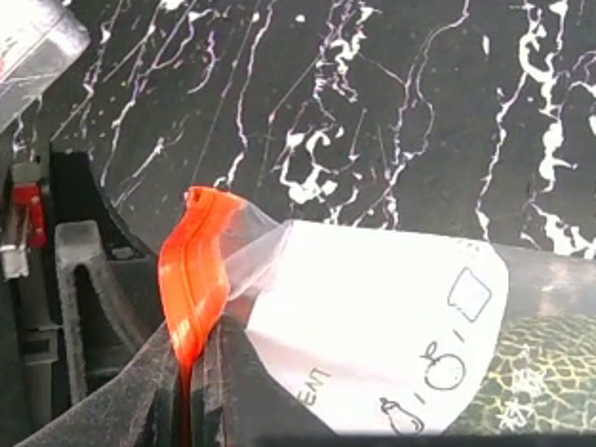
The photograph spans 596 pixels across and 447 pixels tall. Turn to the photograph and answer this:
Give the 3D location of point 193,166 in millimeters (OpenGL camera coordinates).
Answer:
(-58, 31, -413)

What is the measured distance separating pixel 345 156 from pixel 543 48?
0.111 metres

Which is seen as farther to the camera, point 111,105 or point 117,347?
point 111,105

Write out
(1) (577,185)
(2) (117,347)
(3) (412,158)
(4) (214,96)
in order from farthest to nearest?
(4) (214,96) > (3) (412,158) > (1) (577,185) > (2) (117,347)

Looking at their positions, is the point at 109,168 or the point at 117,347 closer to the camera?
the point at 117,347

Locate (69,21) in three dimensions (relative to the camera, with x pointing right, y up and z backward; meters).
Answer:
(-0.059, 0.052, -0.190)

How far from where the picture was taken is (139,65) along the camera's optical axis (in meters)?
0.443

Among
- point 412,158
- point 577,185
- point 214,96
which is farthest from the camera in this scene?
point 214,96

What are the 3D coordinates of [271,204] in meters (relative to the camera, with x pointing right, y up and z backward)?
(-0.014, 0.010, -0.394)

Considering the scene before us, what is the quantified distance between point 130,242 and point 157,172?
152mm

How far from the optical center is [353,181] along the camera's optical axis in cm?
38.7

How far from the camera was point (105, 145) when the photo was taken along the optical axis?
43.1cm

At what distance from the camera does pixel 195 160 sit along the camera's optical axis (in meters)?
0.413

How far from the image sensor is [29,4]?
18.5 centimetres

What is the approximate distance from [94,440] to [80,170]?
19.2 centimetres

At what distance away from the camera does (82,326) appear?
19.4 cm

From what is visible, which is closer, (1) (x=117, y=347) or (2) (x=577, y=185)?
(1) (x=117, y=347)

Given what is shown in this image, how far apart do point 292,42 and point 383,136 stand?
3.12 inches

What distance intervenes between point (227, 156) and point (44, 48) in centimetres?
22.3

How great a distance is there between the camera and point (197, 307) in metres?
0.122

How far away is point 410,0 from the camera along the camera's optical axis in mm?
411

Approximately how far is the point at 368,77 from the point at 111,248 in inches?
7.48

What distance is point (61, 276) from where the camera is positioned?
18.1 cm
